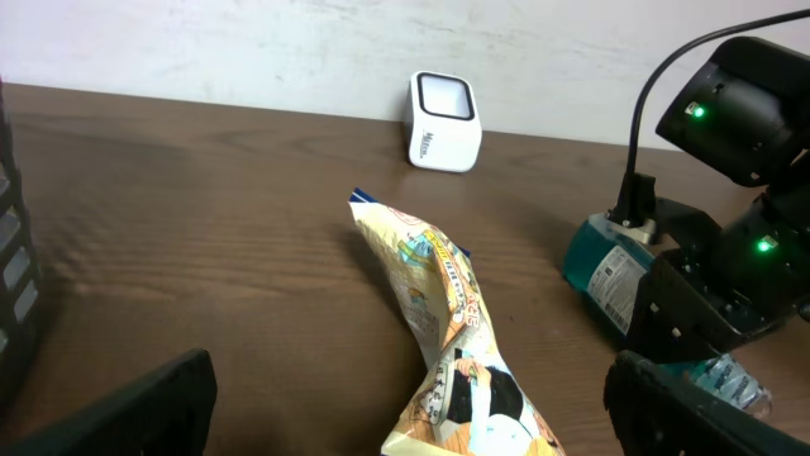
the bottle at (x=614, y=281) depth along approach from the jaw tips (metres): 0.206
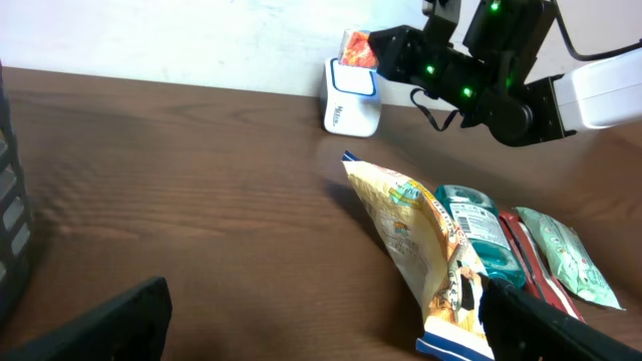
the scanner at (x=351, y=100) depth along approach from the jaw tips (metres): 0.427
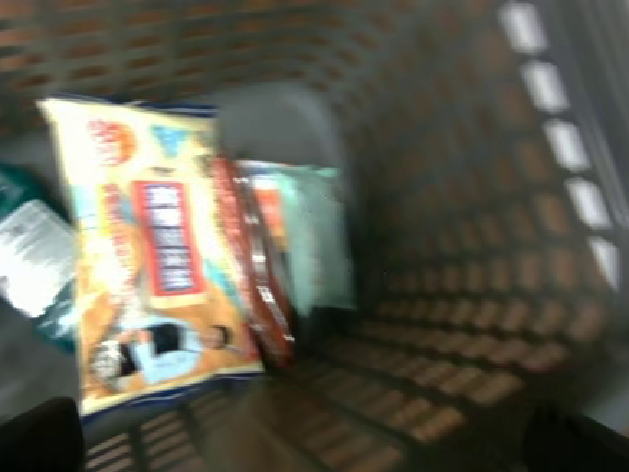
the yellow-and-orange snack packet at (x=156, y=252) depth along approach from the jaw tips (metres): 0.221
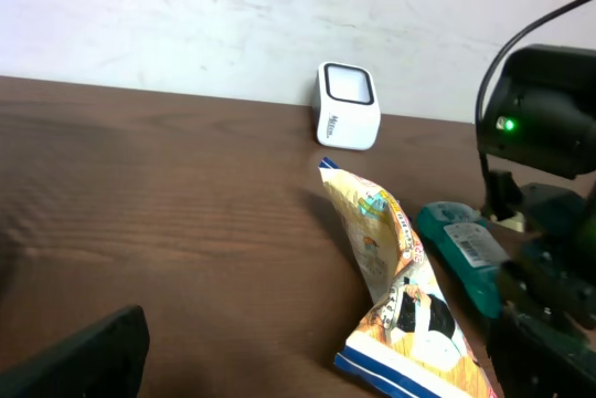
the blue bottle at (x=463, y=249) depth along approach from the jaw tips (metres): 0.214
